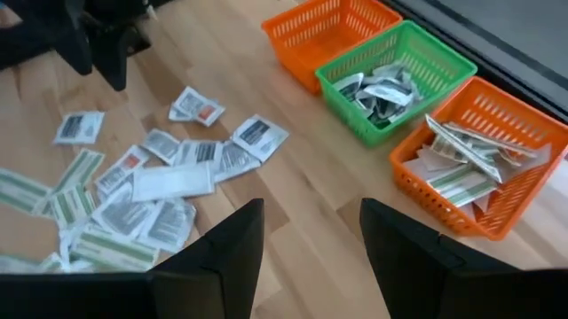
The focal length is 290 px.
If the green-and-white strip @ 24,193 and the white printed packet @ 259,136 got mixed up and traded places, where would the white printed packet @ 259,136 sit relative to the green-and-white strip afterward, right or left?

left

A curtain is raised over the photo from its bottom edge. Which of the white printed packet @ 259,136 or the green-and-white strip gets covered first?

the green-and-white strip

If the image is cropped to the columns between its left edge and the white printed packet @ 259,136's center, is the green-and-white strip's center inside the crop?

yes

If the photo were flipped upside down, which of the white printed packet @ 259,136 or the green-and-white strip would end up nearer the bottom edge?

the white printed packet

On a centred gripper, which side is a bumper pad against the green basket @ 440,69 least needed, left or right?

left

